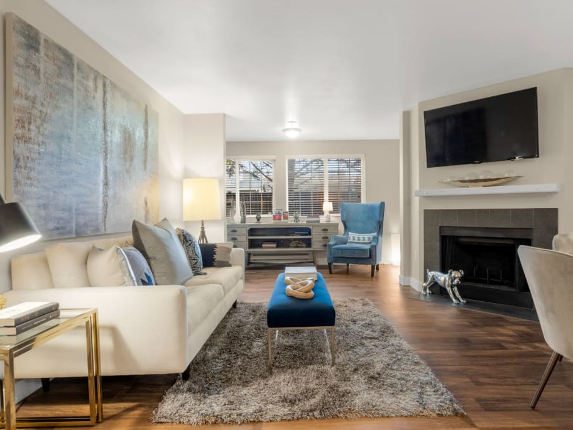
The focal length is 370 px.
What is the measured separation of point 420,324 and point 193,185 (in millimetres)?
3023

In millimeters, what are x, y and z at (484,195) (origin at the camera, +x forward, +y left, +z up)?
(4092, -2263, 227)

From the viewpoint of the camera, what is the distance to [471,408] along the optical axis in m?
1.90

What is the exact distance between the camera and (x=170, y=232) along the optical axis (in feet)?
10.5

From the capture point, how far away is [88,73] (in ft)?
9.03

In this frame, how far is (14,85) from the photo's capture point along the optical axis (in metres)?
2.04

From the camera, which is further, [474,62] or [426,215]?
[426,215]

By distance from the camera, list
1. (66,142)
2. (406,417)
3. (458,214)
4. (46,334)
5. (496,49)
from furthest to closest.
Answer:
(458,214)
(496,49)
(66,142)
(406,417)
(46,334)

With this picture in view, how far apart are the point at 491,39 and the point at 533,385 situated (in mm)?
2504

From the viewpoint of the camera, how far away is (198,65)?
3355mm

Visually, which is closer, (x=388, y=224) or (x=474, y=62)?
(x=474, y=62)

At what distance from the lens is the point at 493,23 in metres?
2.55

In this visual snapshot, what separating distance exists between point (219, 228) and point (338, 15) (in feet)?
10.7

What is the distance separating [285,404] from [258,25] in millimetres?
2446

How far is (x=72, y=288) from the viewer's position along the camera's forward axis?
6.55 ft

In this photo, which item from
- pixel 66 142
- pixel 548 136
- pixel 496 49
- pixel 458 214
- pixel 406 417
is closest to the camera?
pixel 406 417

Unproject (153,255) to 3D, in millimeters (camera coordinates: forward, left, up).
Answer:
(2719, 957, -291)

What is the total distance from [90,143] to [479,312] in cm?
391

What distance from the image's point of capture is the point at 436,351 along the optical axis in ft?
8.81

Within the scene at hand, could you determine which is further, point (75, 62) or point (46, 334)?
point (75, 62)

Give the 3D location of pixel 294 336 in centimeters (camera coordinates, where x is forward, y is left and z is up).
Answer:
(305, -7, -99)

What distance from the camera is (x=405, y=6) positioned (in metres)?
2.34

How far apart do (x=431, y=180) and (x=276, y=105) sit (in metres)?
2.18
